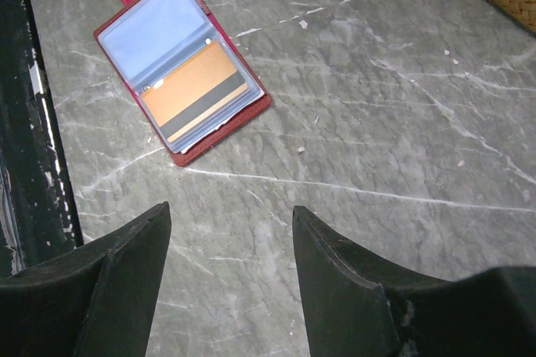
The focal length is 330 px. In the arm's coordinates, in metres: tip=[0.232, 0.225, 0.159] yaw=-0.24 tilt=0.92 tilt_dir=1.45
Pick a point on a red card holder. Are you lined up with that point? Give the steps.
Red card holder: pixel (251, 111)
Going straight down, the gripper lands at: (263, 199)
Gap right in the picture ≈ -0.010 m
Gap up in the picture ≈ 0.078 m
Picture right, in the arm's axes = (cos(yaw), sin(yaw)) = (cos(-0.24), sin(-0.24)) = (0.971, -0.238)
Picture up, in the arm's axes = (-sin(yaw), cos(yaw)) = (0.238, 0.971)
Move = gap right · picture right + gap up · picture up = -0.010 · (0.971, -0.238) + 0.078 · (0.238, 0.971) = (0.009, 0.078) m
New position = tip + move = (0.232, 0.225) + (0.009, 0.078) = (0.241, 0.303) m
Length of the move = √(0.009² + 0.078²) = 0.079 m
Lined up (within 0.02 m)? 0.079 ≥ 0.02, so no
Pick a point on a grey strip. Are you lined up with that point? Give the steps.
Grey strip: pixel (230, 84)
Going straight down, the gripper lands at: (263, 199)
Gap right in the picture ≈ -0.026 m
Gap up in the picture ≈ 0.100 m
Picture right, in the arm's axes = (cos(yaw), sin(yaw)) = (cos(-0.24), sin(-0.24)) = (0.971, -0.238)
Picture up, in the arm's axes = (-sin(yaw), cos(yaw)) = (0.238, 0.971)
Move = gap right · picture right + gap up · picture up = -0.026 · (0.971, -0.238) + 0.100 · (0.238, 0.971) = (-0.001, 0.103) m
New position = tip + move = (0.232, 0.225) + (-0.001, 0.103) = (0.231, 0.328) m
Length of the move = √((-0.001)² + 0.103²) = 0.103 m
Lined up (within 0.02 m)? 0.103 ≥ 0.02, so no
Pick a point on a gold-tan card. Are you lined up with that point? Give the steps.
Gold-tan card: pixel (203, 84)
Going straight down, the gripper lands at: (263, 199)
Gap right in the picture ≈ -0.050 m
Gap up in the picture ≈ 0.101 m
Picture right, in the arm's axes = (cos(yaw), sin(yaw)) = (cos(-0.24), sin(-0.24)) = (0.971, -0.238)
Picture up, in the arm's axes = (-sin(yaw), cos(yaw)) = (0.238, 0.971)
Move = gap right · picture right + gap up · picture up = -0.050 · (0.971, -0.238) + 0.101 · (0.238, 0.971) = (-0.025, 0.110) m
New position = tip + move = (0.232, 0.225) + (-0.025, 0.110) = (0.207, 0.335) m
Length of the move = √((-0.025)² + 0.110²) = 0.113 m
Lined up (within 0.02 m)? 0.113 ≥ 0.02, so no
